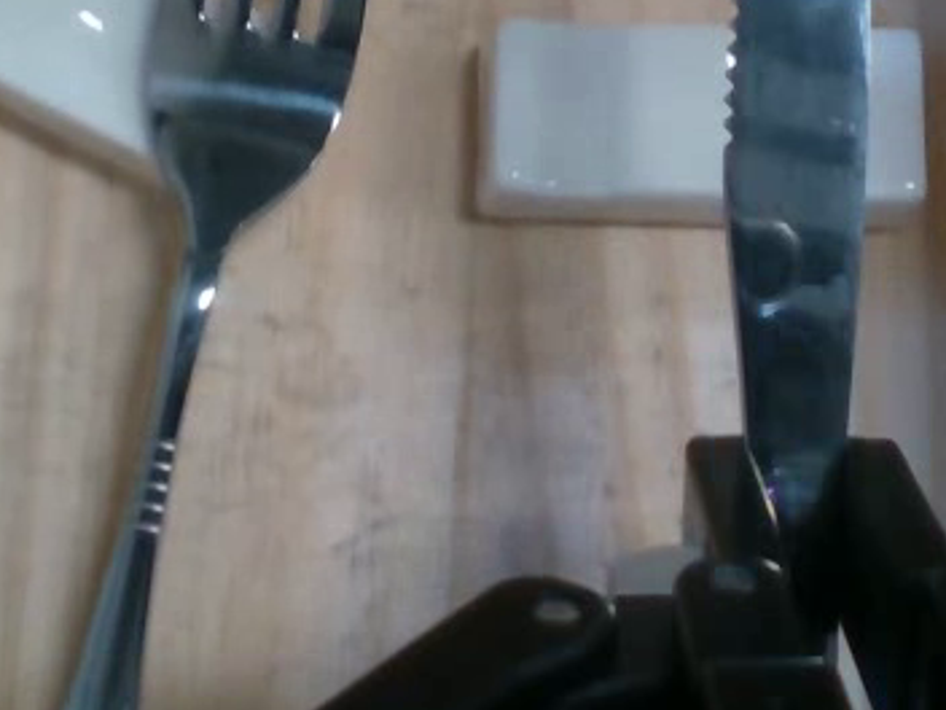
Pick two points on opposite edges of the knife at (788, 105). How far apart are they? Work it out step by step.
Real size ≈ 1.4 cm
Endpoints: (729, 103), (866, 108)
Apparent size = √((866 − 729)² + (108 − 103)²) = 137 px
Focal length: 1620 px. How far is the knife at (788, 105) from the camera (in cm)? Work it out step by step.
Depth = focal length × real size / apparent size = 1620 × 1.4 / 137 = 16.6 cm
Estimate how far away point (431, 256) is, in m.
0.282
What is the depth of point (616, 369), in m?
0.278
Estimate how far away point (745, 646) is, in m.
0.126
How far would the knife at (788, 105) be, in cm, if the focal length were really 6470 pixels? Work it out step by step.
Depth = focal length × real size / apparent size = 6470 × 1.4 / 137 = 66.1 cm
